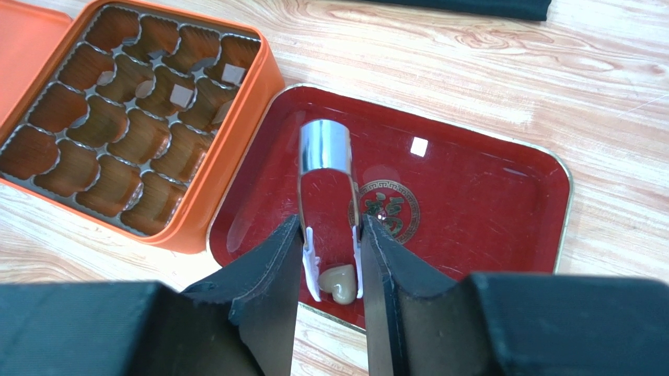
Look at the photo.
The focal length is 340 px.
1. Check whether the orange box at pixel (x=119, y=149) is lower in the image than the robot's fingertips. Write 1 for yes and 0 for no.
0
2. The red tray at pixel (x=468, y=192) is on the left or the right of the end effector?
right
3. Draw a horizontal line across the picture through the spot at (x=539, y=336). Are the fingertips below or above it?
above
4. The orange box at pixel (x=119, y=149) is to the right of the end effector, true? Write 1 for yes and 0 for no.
0
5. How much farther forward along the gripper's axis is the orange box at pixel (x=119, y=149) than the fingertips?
roughly 10.9 cm
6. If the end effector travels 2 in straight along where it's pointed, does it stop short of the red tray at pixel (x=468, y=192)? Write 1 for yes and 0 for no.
1
